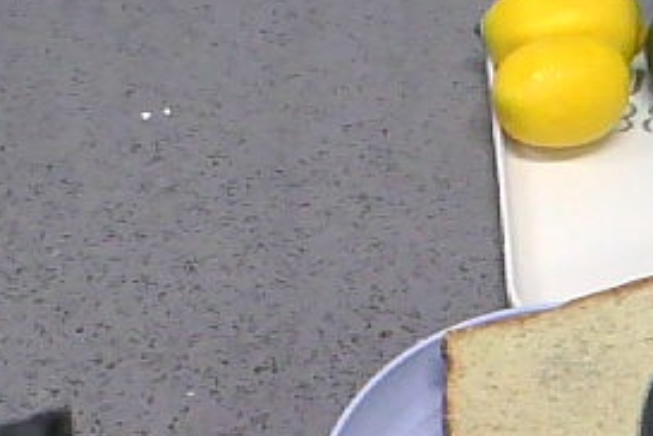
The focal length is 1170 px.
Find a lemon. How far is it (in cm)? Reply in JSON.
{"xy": [563, 87], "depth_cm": 57.9}
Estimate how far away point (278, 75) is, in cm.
66.4
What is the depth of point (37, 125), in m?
0.614
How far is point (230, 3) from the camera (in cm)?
72.8
